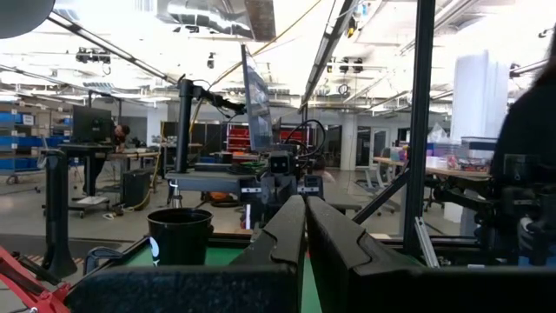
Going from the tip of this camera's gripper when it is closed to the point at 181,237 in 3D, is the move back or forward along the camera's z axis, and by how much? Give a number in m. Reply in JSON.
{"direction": "forward", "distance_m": 0.473}

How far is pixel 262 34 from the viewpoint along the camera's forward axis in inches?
152.26

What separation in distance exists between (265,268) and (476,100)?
174.12 inches

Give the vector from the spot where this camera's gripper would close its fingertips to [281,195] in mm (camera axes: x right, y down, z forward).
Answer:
(-9, 54, 461)

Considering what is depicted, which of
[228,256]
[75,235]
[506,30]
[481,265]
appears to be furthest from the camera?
[506,30]

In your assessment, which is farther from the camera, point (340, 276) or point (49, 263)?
point (49, 263)

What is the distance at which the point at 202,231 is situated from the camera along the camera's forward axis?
60.8 centimetres

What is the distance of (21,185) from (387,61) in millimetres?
7124

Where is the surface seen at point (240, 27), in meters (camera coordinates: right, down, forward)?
(-0.534, -1.743, 3.710)

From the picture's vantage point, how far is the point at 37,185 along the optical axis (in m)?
5.199

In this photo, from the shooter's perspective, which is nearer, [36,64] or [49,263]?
[49,263]

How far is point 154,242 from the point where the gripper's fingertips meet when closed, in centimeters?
58.4

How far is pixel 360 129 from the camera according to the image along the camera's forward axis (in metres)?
5.625

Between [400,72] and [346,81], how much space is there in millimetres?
1015

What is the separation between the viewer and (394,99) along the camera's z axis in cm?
543.5

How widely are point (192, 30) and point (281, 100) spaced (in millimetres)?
2104

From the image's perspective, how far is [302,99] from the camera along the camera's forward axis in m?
5.491

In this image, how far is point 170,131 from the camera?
5.568 m

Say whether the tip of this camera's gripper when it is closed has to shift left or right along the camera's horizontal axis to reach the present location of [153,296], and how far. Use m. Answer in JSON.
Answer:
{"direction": "left", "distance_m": 0.026}

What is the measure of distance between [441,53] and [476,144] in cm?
212.9

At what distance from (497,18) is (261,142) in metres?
3.837

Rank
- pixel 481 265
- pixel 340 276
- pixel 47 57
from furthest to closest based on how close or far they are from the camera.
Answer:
1. pixel 47 57
2. pixel 481 265
3. pixel 340 276

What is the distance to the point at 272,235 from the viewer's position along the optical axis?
0.072m

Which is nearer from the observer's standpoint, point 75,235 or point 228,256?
point 228,256

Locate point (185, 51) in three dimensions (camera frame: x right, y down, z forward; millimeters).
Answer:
(-1633, -1844, 4813)

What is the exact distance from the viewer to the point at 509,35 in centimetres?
351.8

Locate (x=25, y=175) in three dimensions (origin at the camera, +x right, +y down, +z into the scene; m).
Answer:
(-5.064, 0.319, 5.529)
